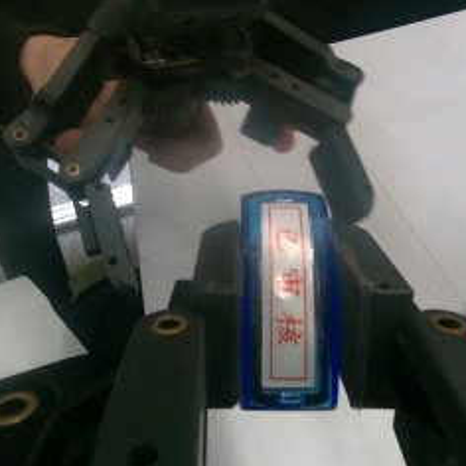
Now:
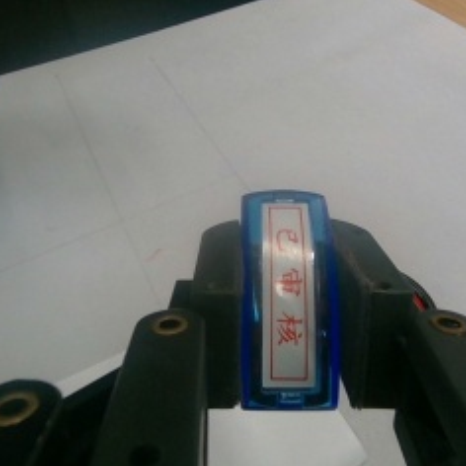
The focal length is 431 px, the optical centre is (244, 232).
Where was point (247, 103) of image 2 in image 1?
[396, 125]
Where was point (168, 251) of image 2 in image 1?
hidden
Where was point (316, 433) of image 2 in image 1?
hidden
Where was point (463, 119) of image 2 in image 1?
out of view
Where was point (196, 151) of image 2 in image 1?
hidden
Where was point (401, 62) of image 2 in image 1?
out of view
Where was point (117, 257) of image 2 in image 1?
hidden
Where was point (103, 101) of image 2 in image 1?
hidden
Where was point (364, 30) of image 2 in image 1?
out of view
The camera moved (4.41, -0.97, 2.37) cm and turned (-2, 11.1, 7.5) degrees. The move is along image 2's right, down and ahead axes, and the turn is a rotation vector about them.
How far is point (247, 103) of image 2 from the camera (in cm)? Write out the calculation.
In image 1: (396, 125)
Lens distortion: small
With the camera's turn undone = (396, 125) rotated by (2, -11.1, -7.5) degrees = (293, 101)
Shift in x = 293 − 247 = 46 px
Pixels from centre = 293 − 244 = 49 px
Depth = (focal length × move right − pixels from centre × move ahead) / shift = (431 × 4.41 − 49 × 2.37) / 46 = (1900.71 − 116.13) / 46 = 1784.58 / 46 = 38.8 cm
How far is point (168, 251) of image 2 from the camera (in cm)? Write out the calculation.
In image 1: hidden, so can't triangulate
Depth by eye ≈ 28.8 cm
